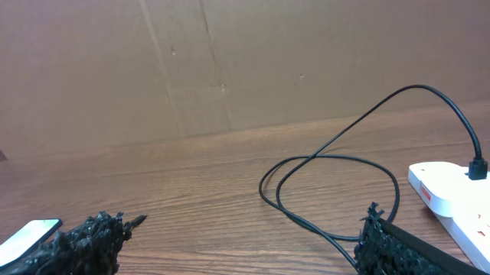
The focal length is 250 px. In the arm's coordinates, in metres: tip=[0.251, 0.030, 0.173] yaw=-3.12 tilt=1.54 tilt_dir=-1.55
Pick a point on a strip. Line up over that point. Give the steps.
Strip: pixel (452, 193)
Where the gripper would land: below the image
Offset right in the image ≈ 0.195 m
Offset up in the image ≈ 0.135 m
Image right, in the arm's axes = (cos(yaw), sin(yaw)) = (cos(-3.12), sin(-3.12)) = (-1.000, -0.022)
Image up, in the arm's axes = (-sin(yaw), cos(yaw)) = (0.022, -1.000)
Move = offset right × image right + offset up × image up = 0.195 × (-1.000, -0.022) + 0.135 × (0.022, -1.000) = (-0.192, -0.139) m
Goal = tip + move = (0.251, 0.030) + (-0.192, -0.139) = (0.059, -0.109) m
Distance to move = √((-0.192)² + (-0.139)²) = 0.237 m
Already lined up (within 0.02 m)? 0.237 ≥ 0.02, so no
